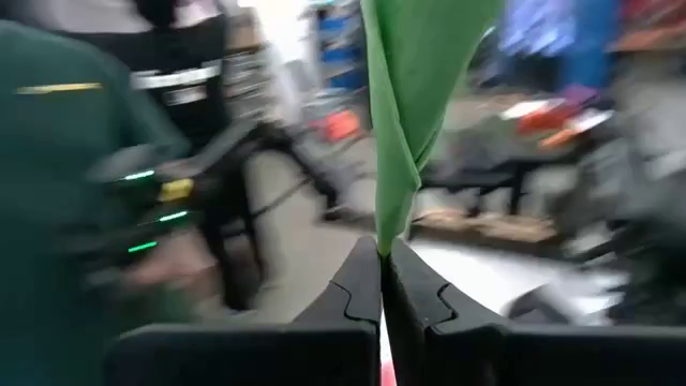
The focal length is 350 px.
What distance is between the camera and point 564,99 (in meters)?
1.148

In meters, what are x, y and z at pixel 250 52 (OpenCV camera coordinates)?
(-1.074, -1.588, 3.831)

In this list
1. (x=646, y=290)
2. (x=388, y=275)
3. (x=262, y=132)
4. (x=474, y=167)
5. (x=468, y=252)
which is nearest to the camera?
(x=388, y=275)

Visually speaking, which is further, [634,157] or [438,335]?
[634,157]

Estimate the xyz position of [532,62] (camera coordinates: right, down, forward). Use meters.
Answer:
(0.662, -0.477, 1.240)

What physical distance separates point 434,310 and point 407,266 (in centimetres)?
2.0

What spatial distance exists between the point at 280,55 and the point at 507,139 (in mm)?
3426

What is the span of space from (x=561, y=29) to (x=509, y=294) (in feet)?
2.795

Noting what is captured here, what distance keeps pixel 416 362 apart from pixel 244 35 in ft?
13.928

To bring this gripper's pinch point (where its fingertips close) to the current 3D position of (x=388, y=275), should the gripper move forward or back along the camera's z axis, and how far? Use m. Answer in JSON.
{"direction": "back", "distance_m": 0.023}

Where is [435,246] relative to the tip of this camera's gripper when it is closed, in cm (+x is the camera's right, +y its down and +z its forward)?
(21.9, 11.2, 79.9)

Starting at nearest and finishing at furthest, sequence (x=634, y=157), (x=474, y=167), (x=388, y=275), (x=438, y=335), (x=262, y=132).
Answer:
(x=438, y=335) → (x=388, y=275) → (x=634, y=157) → (x=262, y=132) → (x=474, y=167)

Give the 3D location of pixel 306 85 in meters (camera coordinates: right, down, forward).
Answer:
(-0.503, -1.339, 4.217)

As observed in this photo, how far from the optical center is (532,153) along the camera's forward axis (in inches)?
41.86

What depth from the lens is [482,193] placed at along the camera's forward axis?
3.635ft

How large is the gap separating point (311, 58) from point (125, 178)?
13.254 feet

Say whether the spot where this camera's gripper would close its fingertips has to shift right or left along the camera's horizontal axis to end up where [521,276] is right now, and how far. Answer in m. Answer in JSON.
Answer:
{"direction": "right", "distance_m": 0.381}

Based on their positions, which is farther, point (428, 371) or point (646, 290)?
point (646, 290)

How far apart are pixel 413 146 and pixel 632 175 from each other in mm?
409

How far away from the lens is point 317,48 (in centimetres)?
415.3

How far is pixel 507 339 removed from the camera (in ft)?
0.119

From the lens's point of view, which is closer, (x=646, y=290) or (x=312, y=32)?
(x=646, y=290)

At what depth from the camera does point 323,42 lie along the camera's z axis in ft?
13.619

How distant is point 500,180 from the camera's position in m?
1.074

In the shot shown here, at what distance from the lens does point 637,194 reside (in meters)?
0.340

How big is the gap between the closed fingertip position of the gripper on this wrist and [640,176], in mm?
397

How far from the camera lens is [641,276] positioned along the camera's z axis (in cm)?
28.3
